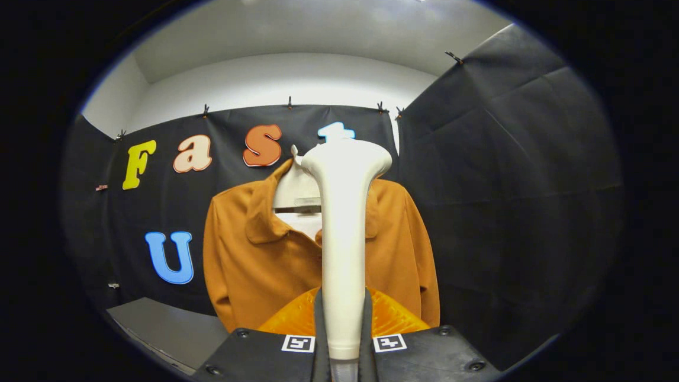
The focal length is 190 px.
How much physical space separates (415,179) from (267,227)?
2.929 ft

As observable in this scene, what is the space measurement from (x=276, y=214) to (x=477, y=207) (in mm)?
649

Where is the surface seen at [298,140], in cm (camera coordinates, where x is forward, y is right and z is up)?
(96.7, -21.3, 30.6)

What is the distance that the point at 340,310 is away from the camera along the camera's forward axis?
0.307ft

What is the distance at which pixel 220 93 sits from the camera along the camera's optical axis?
0.936 metres

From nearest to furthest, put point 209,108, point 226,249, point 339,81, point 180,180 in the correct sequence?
point 226,249 → point 180,180 → point 209,108 → point 339,81

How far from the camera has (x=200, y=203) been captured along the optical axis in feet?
2.428

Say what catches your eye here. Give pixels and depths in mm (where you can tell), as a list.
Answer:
- hanger [297,189]
- shirt [257,260]: 279 mm
- steamer [346,242]: 117 mm
- grey bench [162,331]

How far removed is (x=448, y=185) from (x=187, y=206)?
3.909 ft

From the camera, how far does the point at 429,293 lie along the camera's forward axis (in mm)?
293

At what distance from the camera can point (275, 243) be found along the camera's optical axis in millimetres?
292

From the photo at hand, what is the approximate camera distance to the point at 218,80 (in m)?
0.962

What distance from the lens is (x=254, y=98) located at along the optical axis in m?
0.988

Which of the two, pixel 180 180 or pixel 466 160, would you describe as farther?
pixel 180 180

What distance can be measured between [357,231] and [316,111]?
1106 mm

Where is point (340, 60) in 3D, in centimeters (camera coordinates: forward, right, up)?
(130.6, -0.3, 130.6)

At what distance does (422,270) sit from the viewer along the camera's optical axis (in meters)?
0.311

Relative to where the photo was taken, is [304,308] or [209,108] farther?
[209,108]
